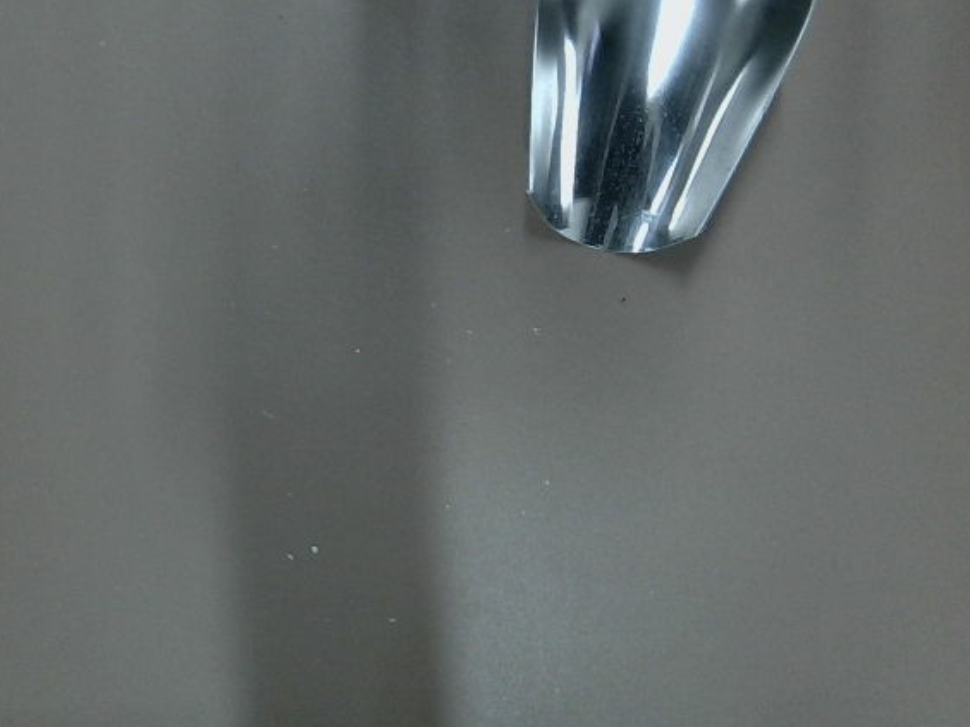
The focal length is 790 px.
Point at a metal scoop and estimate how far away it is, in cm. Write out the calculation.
Location: (675, 6)
Edge pixels: (535, 68), (779, 80)
Span in pixels = √((779 - 535)² + (80 - 68)²) = 244 px
Actual span ≈ 8.9 cm
Distance = focal length × actual span / span in pixels = 790 × 8.9 / 244 = 28.8 cm
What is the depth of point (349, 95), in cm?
33.5
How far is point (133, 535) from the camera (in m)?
0.346
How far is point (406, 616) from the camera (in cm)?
33.8
